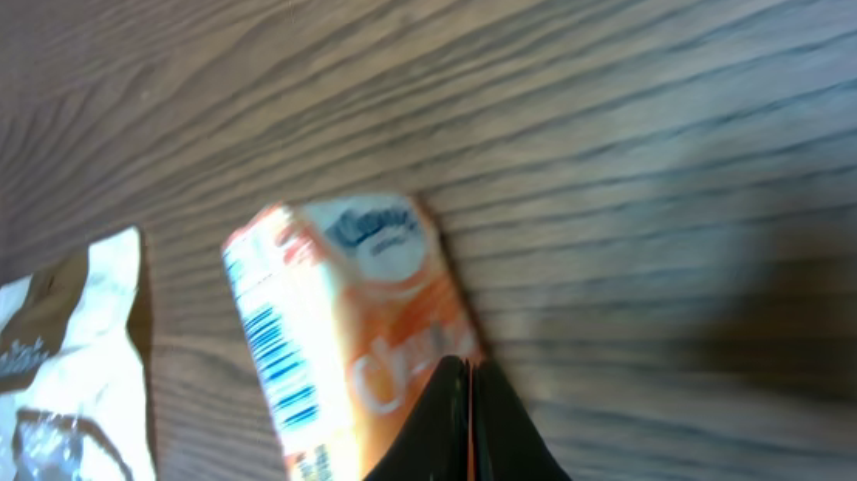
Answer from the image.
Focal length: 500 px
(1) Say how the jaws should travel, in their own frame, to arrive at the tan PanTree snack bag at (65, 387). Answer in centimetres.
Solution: left by 16.9, down by 8.4 and forward by 8.1
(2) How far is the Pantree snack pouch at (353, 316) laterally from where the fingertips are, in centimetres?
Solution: left by 2.4
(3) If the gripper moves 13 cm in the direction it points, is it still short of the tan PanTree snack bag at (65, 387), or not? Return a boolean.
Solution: false
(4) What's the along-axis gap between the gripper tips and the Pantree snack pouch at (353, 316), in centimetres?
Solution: 0.9
